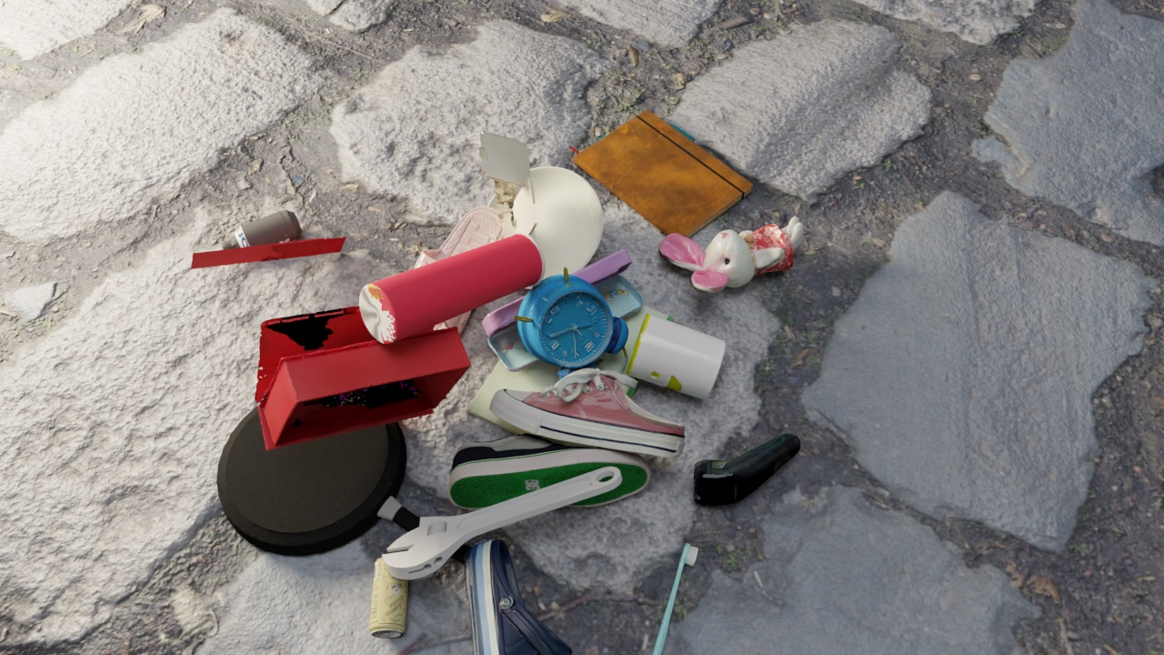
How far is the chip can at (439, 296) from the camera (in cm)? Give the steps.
Edges: (362, 319), (542, 259)
Physical size across the line of sight ≈ 21.6 cm
Size in the image = sqrt((542 - 362)^2 + (319 - 259)^2) = 190 px
Focal length ≈ 830 px
Distance from the camera = focal length * physical size / size in the image = 830 * 21.6 / 190 = 94.4 cm
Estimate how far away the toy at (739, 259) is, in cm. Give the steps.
Edges: (660, 252), (803, 232)
Physical size across the line of sight ≈ 20.1 cm
Size in the image = sqrt((803 - 660)^2 + (252 - 232)^2) = 144 px
Distance from the camera = focal length * physical size / size in the image = 830 * 20.1 / 144 = 115.9 cm
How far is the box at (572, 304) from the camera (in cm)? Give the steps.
Edges: (492, 349), (639, 294)
Physical size across the line of sight ≈ 20.9 cm
Size in the image = sqrt((639 - 492)^2 + (349 - 294)^2) = 157 px
Distance from the camera = focal length * physical size / size in the image = 830 * 20.9 / 157 = 110.5 cm
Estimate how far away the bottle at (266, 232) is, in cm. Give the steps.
Edges: (221, 244), (301, 231)
Physical size across the line of sight ≈ 11.8 cm
Size in the image = sqrt((301 - 221)^2 + (244 - 231)^2) = 81 px
Distance from the camera = focal length * physical size / size in the image = 830 * 11.8 / 81 = 120.9 cm
